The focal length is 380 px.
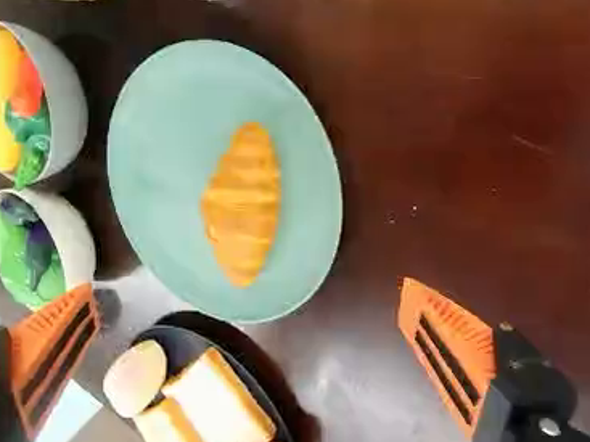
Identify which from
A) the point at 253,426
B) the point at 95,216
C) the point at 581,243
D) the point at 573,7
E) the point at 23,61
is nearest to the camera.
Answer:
the point at 573,7

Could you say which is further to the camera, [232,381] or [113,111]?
[232,381]

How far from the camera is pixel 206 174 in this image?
0.342 m

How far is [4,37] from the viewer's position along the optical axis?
1.081ft

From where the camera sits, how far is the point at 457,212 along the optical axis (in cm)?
27.0

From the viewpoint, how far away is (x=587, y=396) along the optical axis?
0.881ft

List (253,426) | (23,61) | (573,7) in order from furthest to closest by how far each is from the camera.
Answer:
1. (253,426)
2. (23,61)
3. (573,7)

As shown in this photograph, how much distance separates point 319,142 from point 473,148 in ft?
0.321

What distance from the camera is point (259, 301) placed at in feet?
1.156

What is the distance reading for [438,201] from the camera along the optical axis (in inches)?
10.73

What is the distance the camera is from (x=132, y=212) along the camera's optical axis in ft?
1.280

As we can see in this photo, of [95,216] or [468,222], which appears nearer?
[468,222]

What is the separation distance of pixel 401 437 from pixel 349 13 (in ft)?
1.112

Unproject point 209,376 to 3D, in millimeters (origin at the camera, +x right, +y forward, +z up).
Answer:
(-90, 400, -164)

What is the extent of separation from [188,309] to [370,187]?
24.8 centimetres

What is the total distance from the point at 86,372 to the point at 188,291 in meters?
0.340

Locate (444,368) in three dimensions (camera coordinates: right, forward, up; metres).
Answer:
(0.055, 0.151, -0.055)

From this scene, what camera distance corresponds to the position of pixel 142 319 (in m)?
0.465

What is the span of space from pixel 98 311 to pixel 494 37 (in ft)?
1.719

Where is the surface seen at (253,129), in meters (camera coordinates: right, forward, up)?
(-0.032, 0.290, 0.070)

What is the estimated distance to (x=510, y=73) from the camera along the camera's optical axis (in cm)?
23.4

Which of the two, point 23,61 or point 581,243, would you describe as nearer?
point 581,243

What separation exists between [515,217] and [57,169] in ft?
1.331
